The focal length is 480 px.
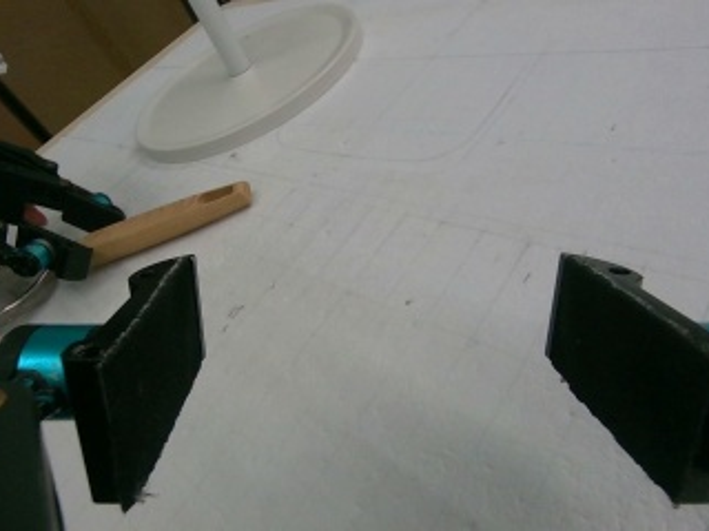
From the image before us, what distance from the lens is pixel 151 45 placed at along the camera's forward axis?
1794 mm

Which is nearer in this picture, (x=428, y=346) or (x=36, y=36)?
(x=428, y=346)

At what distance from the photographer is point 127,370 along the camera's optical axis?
0.068 meters

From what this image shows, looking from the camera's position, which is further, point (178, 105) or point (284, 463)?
point (178, 105)

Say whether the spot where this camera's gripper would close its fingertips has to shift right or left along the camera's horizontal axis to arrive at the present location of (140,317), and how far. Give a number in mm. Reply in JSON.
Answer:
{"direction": "left", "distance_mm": 36}

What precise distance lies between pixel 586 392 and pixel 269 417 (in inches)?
4.66

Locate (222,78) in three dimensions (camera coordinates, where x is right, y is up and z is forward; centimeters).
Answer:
(-11.4, 16.1, 40.8)

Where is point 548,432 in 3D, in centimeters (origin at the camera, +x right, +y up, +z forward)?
(5.6, -4.8, 14.2)

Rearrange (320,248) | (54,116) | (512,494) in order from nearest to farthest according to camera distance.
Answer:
(512,494)
(320,248)
(54,116)

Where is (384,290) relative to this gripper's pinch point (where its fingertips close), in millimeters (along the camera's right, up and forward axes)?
(10, -4, 87)

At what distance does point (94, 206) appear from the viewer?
29.7 centimetres

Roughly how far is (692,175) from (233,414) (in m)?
0.194

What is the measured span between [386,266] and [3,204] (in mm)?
253

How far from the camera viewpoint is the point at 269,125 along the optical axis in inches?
13.04

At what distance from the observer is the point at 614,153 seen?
20.4 centimetres

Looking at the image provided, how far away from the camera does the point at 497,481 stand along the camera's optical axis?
138 millimetres

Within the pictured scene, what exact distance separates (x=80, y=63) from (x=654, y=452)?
2.023 meters

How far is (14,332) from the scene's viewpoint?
3.01 inches

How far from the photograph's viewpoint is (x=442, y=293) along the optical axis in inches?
7.42

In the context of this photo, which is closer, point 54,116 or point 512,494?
point 512,494

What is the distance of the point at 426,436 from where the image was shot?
0.153m

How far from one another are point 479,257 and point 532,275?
22 millimetres

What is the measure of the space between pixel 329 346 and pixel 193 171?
0.671 feet

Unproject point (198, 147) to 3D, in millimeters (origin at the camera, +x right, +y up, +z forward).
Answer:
(-112, 85, 338)

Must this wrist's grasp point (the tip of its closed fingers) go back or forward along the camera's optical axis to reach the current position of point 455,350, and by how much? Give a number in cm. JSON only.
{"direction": "forward", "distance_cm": 5.7}

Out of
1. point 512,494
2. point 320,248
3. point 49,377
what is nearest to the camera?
point 49,377

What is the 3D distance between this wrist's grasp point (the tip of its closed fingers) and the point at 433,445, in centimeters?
6.7
